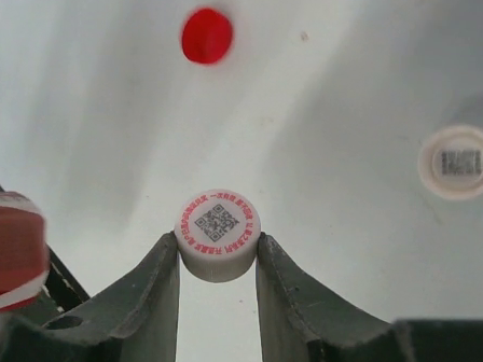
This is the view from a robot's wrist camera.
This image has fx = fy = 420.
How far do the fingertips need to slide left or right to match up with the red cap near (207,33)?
left by 0.8 centimeters
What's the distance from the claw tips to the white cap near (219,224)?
1.3 centimeters
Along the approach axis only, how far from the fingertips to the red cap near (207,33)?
15.4 centimeters
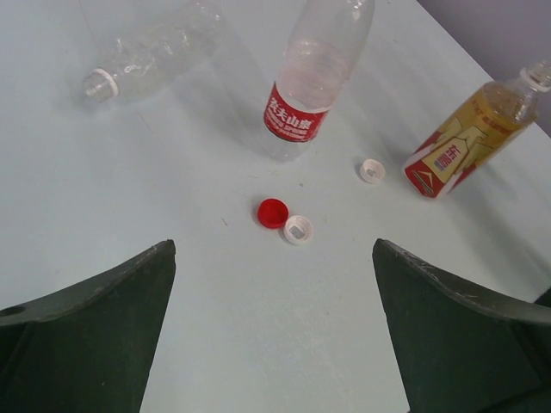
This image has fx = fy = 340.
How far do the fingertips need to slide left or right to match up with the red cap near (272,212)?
left by 0.4 centimeters
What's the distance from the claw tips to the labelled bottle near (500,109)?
31.7 centimeters
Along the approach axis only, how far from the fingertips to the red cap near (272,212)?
14.4 centimeters
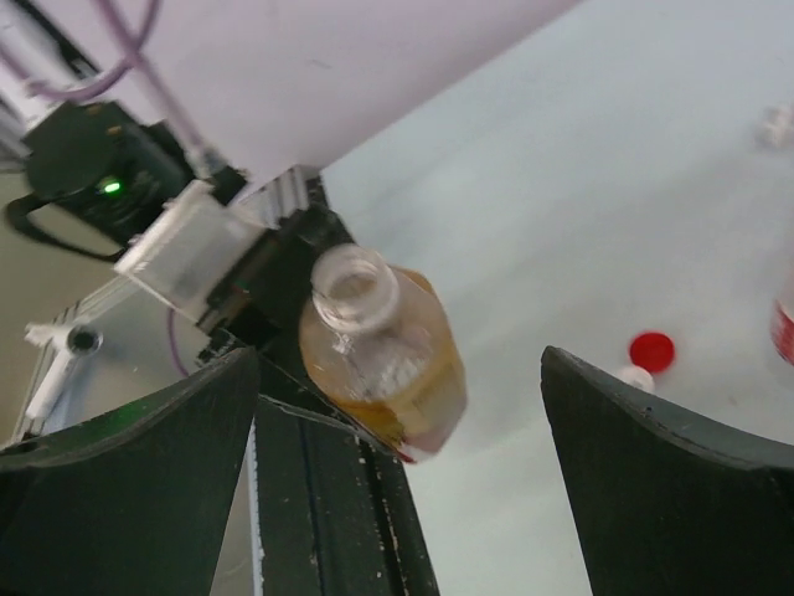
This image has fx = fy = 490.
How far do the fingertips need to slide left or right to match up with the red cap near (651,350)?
right by 19.5 centimeters
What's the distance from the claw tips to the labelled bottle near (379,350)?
3.9 centimeters
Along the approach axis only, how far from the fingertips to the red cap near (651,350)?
12.5 centimeters
